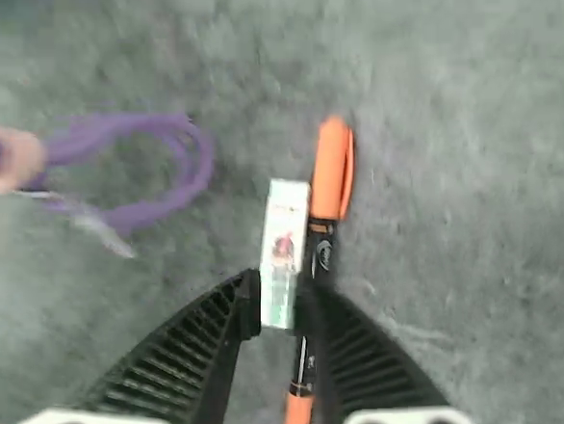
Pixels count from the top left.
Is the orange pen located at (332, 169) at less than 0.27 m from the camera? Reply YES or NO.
YES

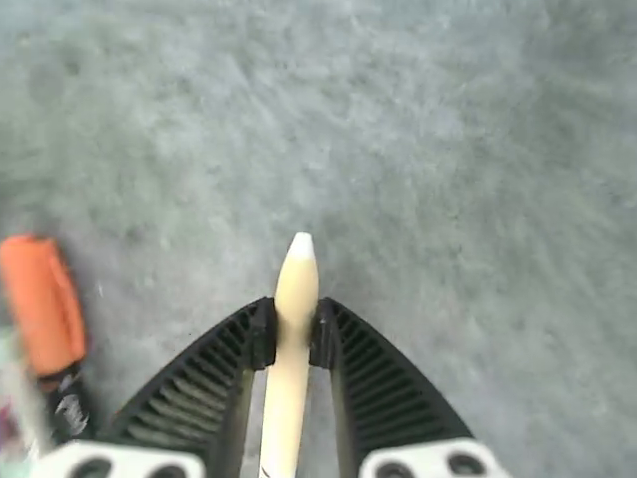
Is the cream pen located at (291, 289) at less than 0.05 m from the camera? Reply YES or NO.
NO

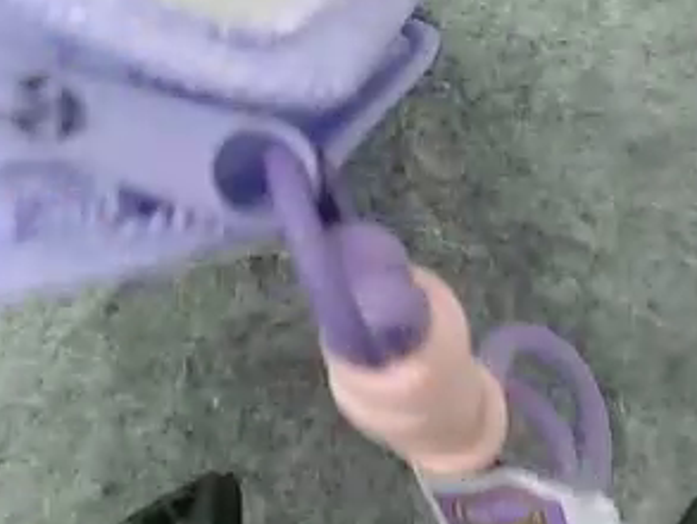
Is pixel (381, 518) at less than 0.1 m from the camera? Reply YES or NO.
NO

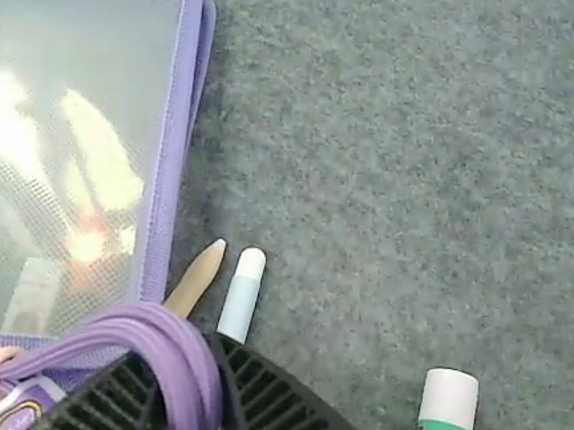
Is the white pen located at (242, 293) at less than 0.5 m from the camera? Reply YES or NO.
YES

